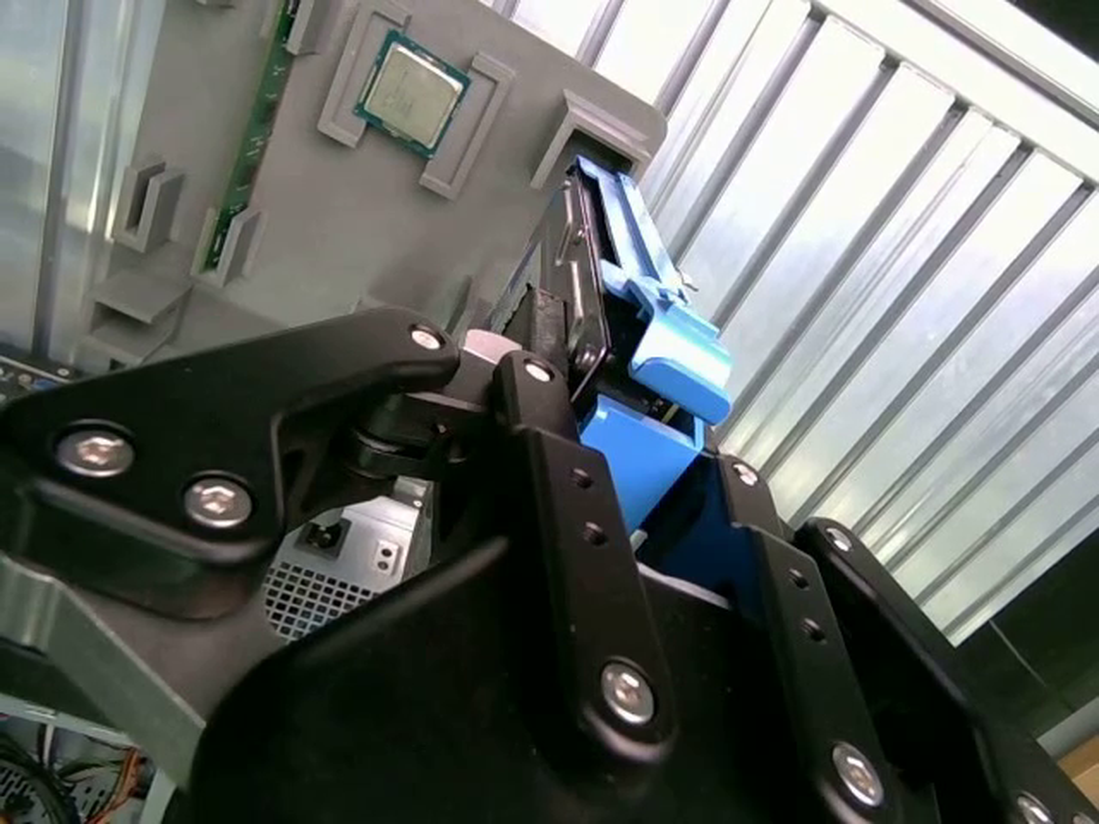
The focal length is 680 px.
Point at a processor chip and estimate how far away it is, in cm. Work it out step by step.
Position in the image: (414, 93)
Endpoints: (372, 70), (450, 118)
Apparent size = √((450 − 372)² + (118 − 70)²) = 92 px
Physical size ≈ 3.6 cm
Depth = focal length × physical size / apparent size = 680 × 3.6 / 92 = 26.6 cm
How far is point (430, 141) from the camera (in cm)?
29.0
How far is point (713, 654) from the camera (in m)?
0.083
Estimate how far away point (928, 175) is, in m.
0.317
